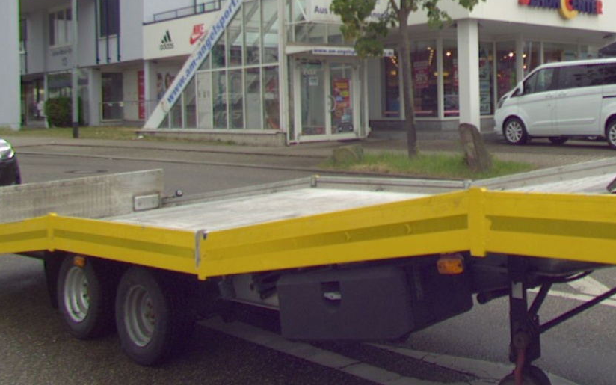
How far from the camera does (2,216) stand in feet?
22.9

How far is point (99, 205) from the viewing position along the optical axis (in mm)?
7536

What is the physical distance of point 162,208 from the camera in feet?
26.0

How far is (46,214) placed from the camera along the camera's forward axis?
718 cm

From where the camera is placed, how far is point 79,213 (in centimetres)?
742

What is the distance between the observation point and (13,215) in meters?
7.02
